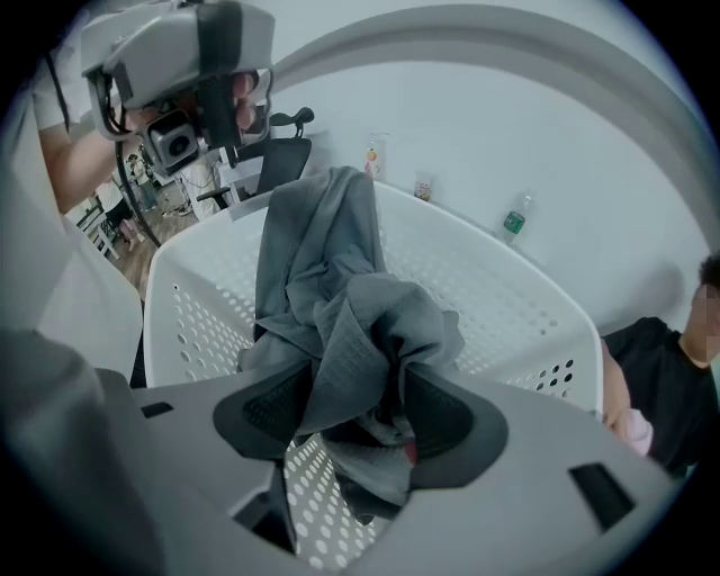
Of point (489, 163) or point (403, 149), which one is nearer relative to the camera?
point (489, 163)

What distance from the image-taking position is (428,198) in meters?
0.645

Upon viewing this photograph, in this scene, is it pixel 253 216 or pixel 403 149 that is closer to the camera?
pixel 253 216

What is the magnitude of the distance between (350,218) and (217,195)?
1397mm

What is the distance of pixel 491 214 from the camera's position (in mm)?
540

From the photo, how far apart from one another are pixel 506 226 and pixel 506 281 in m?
0.563

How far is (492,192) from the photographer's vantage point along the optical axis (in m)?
0.494

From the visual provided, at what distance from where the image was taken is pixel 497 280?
13.9 centimetres

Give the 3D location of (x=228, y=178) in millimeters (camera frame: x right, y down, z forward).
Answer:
(-1220, -1020, 1246)

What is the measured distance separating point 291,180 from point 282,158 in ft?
0.780

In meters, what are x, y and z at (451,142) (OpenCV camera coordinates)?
(0.371, -0.551, 0.491)

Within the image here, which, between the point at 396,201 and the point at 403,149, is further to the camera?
the point at 403,149

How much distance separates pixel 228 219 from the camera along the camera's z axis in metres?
0.156

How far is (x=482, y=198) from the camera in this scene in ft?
1.753

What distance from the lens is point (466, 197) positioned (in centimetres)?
57.9

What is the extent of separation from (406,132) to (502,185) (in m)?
0.460

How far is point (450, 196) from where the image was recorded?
0.627m
